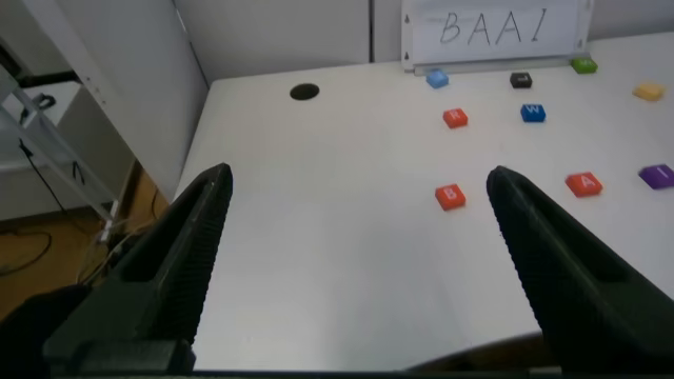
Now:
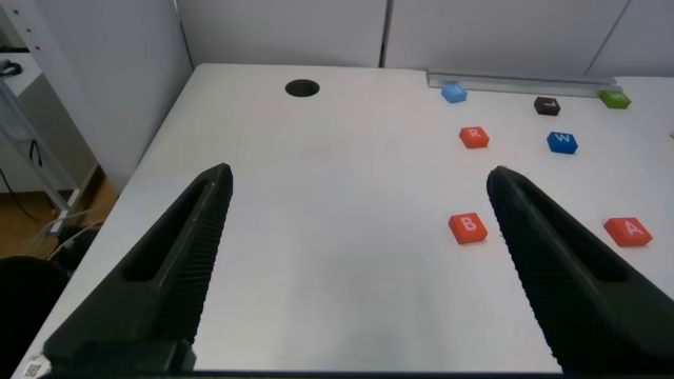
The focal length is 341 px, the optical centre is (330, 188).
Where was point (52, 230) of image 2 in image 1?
[101, 239]
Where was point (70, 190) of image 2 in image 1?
[110, 202]
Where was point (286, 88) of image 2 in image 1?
[291, 94]
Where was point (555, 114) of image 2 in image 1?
[528, 86]
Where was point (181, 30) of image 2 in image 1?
[194, 53]
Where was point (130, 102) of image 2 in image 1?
[167, 127]
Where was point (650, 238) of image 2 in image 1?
[601, 188]
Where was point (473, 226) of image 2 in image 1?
[454, 195]
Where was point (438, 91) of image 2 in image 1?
[423, 78]
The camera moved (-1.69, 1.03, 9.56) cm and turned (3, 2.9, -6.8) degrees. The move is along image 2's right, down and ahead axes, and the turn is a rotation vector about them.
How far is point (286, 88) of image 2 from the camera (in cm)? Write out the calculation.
Match in image 1: (291, 94)
Lens distortion: small
With the camera's turn undone = (291, 94) rotated by (-3, -2.9, 6.8) degrees = (284, 107)
Shift in y = 107 - 88 = 19 px
Pixels from centre = 107 - 188 = -81 px
Depth = (focal length * move down - pixels from centre * move ahead) / shift = (341 * 1.03 - (-81) * 9.56) / 19 = (351.23 - (-774.36)) / 19 = 1125.59 / 19 = 59.2 cm
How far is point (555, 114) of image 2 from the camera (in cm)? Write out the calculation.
Match in image 1: (528, 86)
Lens distortion: small
With the camera's turn undone = (528, 86) rotated by (-3, -2.9, 6.8) degrees = (512, 130)
Shift in x = 512 - 555 = -43 px
Pixels from centre = 512 - 330 = 182 px
Depth = (focal length * move right - pixels from centre * move ahead) / shift = (341 * (-1.69) - 182 * 9.56) / (-43) = (-576.29 - 1739.92) / (-43) = -2316.21 / (-43) = 53.9 cm
